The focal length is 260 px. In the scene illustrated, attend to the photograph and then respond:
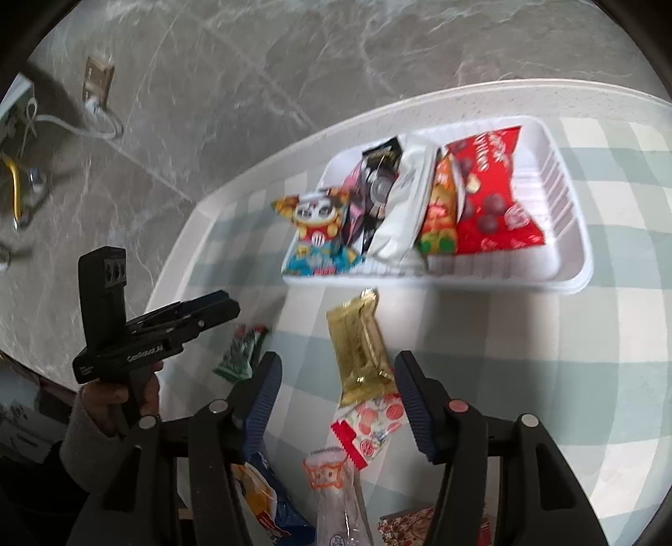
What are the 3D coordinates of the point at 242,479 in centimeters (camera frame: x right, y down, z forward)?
(-8.4, 16.9, 17.1)

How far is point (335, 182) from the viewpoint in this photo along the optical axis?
30.1 centimetres

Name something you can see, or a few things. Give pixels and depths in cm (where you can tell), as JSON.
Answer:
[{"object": "green packet", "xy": [242, 353], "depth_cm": 26.7}, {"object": "white tray", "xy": [567, 235]}, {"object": "table", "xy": [609, 336]}, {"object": "gold packet", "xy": [359, 349], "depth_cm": 18.5}, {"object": "red-and-white packet", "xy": [372, 424], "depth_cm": 15.2}]

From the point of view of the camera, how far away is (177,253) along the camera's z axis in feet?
1.81

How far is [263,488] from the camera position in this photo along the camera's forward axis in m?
0.16

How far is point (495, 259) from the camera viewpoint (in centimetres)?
15.6

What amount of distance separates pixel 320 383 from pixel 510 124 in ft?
1.00

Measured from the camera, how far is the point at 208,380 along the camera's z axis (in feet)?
1.03

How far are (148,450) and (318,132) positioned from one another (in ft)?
1.25

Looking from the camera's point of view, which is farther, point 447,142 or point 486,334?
point 447,142

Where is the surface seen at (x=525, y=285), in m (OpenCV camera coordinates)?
(0.123, -0.003, 0.136)

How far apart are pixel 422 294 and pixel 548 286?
9.6cm

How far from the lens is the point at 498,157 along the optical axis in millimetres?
135

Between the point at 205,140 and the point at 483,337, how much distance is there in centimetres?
50.2

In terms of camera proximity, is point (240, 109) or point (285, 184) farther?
point (285, 184)

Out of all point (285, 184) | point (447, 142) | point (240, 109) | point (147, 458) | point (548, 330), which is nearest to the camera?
point (147, 458)

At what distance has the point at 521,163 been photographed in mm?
173

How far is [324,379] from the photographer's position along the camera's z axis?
0.21m
